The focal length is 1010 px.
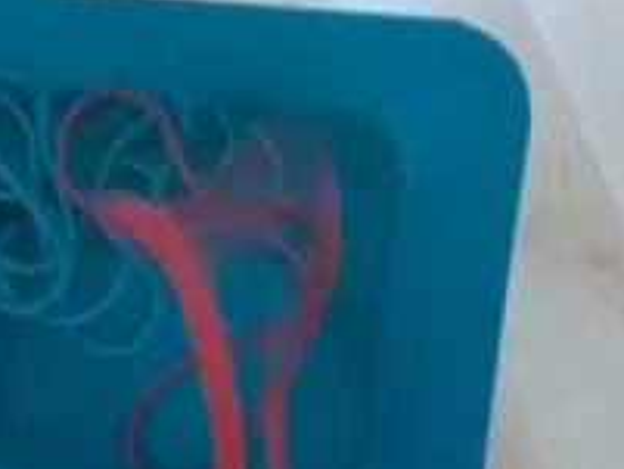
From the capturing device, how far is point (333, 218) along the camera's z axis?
0.274 meters

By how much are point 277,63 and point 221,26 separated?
0.028 metres

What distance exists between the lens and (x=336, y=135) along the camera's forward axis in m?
0.274

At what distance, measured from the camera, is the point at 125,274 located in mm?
264

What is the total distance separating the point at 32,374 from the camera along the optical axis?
263 millimetres

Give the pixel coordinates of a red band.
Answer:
[197, 324]

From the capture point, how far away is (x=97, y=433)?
10.43 inches

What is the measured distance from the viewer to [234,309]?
0.889 ft

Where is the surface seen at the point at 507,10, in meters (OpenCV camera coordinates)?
(0.048, -0.057, 0.283)

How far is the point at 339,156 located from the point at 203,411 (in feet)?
0.251

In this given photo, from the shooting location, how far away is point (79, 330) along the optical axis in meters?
0.264

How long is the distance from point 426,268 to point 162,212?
69 millimetres

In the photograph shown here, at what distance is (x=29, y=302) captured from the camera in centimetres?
26.2

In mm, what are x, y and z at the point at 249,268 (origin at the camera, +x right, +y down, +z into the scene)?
(-17, 9, 271)

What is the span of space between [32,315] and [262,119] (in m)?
0.079
